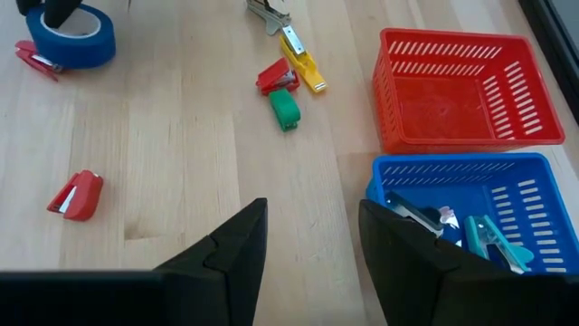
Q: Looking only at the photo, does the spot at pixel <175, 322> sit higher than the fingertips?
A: No.
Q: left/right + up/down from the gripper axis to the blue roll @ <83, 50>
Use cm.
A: In gripper coordinates, pointing the fingers straight at the blue roll @ <83, 50> calls for a shift of 18.7 centimeters left and 5.8 centimeters up.
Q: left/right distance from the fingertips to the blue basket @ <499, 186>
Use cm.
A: Roughly 18.9 centimeters right for the blue basket @ <499, 186>.
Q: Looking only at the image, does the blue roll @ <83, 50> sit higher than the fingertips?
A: Yes.
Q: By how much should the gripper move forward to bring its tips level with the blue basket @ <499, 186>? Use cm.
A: 15.2 centimeters along the approach axis.
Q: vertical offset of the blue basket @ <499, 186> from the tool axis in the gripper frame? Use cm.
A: The TCP, moving up or down in the gripper's frame to center on the blue basket @ <499, 186>, needs to go 6.1 centimeters down.
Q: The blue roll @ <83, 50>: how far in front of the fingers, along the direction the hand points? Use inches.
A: Roughly 6.8 inches ahead of the tips.
